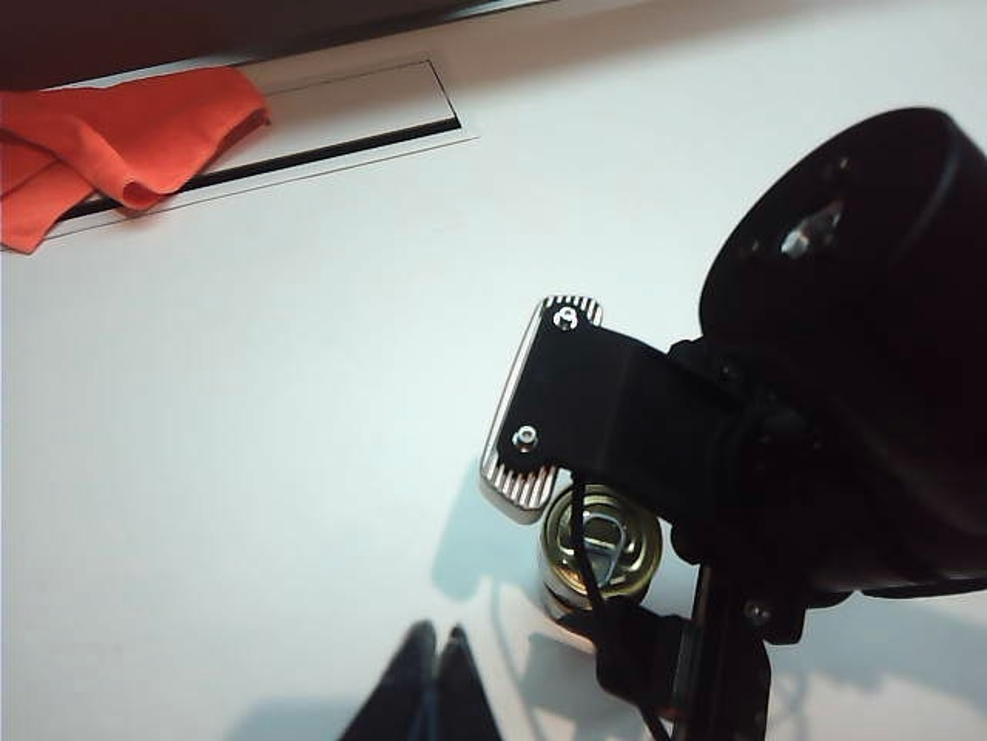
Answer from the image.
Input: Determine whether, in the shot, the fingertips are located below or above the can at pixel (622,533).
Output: Below
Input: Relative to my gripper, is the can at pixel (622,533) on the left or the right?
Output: Right
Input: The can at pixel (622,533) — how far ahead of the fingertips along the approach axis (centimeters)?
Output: 17.4 centimeters
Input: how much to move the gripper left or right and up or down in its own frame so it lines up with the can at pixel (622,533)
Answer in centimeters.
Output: 5.9 centimeters right, then 13.5 centimeters down
